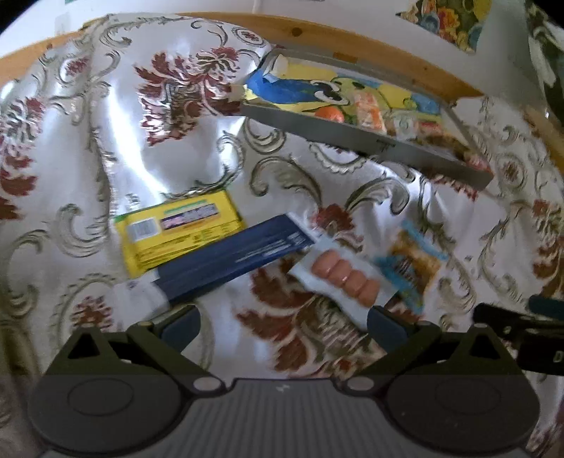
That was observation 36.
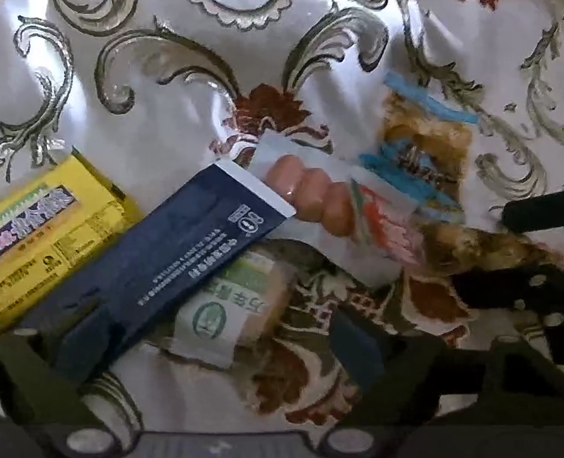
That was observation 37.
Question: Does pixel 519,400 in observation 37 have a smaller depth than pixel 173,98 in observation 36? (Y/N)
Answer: Y

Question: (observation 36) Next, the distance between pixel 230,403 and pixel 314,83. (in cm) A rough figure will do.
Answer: 45 cm

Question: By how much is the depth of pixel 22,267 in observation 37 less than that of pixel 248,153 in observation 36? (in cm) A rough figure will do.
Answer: 8 cm

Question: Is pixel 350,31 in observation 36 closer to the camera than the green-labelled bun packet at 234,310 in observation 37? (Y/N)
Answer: N

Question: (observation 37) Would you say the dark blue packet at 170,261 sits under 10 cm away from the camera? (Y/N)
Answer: N

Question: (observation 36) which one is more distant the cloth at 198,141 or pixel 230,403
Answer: The cloth at 198,141

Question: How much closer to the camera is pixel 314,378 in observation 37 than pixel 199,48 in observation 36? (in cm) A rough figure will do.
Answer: 10 cm

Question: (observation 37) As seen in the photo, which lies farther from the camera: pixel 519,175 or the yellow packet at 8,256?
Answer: Pixel 519,175

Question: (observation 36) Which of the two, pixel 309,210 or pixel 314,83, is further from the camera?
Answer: Pixel 314,83

